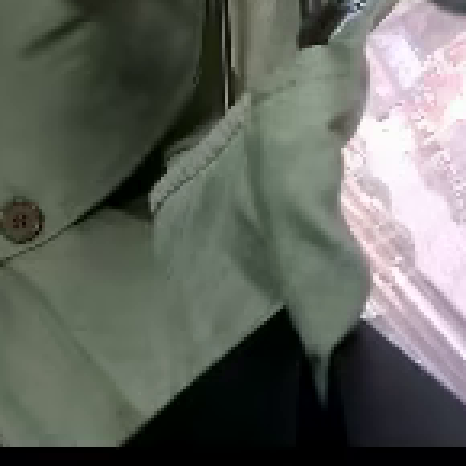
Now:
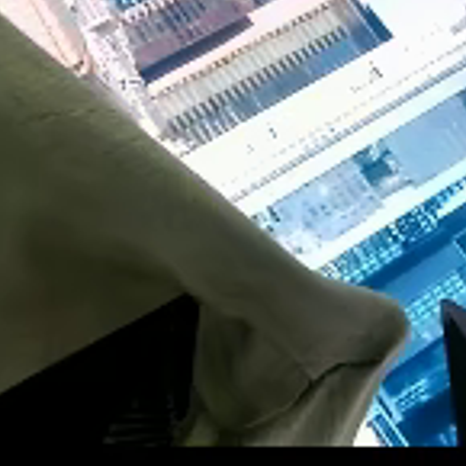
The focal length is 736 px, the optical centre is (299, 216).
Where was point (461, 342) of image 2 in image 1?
on the gripper
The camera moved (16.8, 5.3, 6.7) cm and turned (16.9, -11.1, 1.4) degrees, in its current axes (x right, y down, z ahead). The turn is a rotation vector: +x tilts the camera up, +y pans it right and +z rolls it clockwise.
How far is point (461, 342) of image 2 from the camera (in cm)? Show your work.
Match in image 1: it moves with the camera, so can't triangulate
Estimated depth ≈ 16.3 cm
